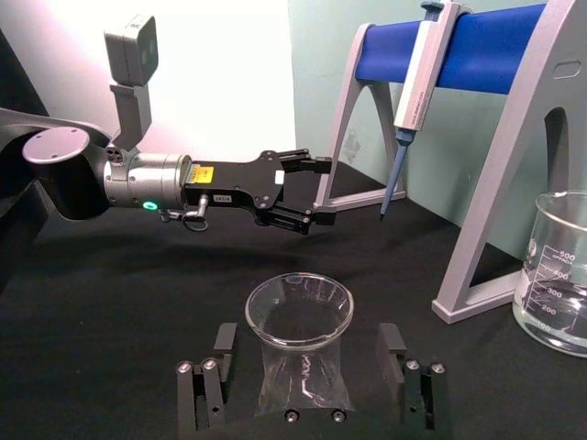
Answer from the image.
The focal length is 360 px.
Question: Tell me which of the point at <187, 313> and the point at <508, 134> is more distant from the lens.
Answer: point at <187, 313>

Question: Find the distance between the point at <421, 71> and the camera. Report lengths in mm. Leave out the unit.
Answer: 355

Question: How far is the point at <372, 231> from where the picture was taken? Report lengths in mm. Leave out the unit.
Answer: 519

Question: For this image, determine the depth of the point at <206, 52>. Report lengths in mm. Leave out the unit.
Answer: 926

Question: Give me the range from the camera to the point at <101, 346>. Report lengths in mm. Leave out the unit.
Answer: 336

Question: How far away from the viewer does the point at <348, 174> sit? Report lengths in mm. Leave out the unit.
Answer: 750

